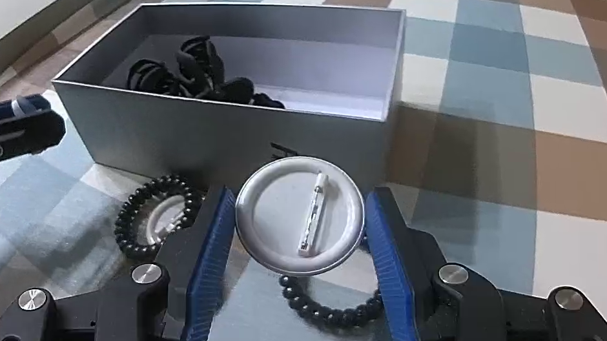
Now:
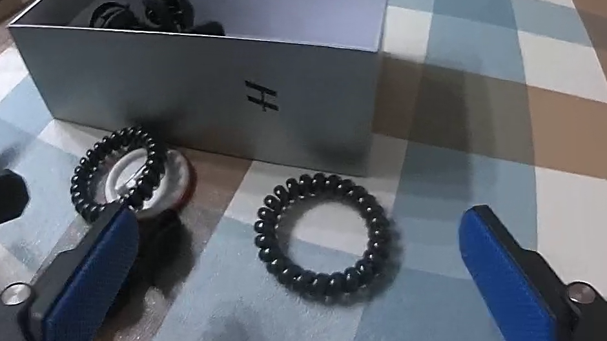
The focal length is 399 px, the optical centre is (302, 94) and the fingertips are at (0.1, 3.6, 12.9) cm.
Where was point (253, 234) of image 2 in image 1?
[278, 274]
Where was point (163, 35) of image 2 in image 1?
[197, 103]
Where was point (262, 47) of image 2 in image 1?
[285, 116]
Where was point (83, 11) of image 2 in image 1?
[121, 65]
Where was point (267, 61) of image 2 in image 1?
[290, 127]
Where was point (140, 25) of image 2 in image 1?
[174, 80]
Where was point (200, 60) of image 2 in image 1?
[230, 124]
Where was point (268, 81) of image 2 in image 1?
[290, 143]
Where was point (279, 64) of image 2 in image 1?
[300, 130]
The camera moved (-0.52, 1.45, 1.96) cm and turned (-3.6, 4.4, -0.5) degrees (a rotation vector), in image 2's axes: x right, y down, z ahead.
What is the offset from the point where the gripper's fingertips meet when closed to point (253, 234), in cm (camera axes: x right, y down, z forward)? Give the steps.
Same point in image 1: (278, 274)
Lens distortion: too large to triangulate
Depth ≈ 14.9 cm
Right of the camera ≈ -1.9 cm
Down from the camera ≈ 5.5 cm
Offset = (right, down, depth) - fingertips = (-1.9, 5.5, 14.9) - (0.1, 3.6, 12.9) = (-2.0, 1.9, 2.0) cm
Between the fingers? no
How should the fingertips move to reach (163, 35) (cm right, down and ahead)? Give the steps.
Same point in image 1: (197, 103)
Lens distortion: small
Corrected for the turn = (197, 103) rotated by (3.6, -4.4, 0.5) degrees = (163, 77)
Shift in y = 77 - 35 = 42 px
Pixels from centre = 77 - 94 = -17 px
Depth = (focal length * move down - pixels from centre * move ahead) / shift = (399 * 1.45 - (-17) * 1.96) / 42 = (578.55 - (-33.32)) / 42 = 611.87 / 42 = 14.6 cm
Right of the camera ≈ -5.4 cm
Down from the camera ≈ -2.3 cm
Offset = (right, down, depth) - fingertips = (-5.4, -2.3, 14.6) - (0.1, 3.6, 12.9) = (-5.5, -5.9, 1.7) cm
Between the fingers? no
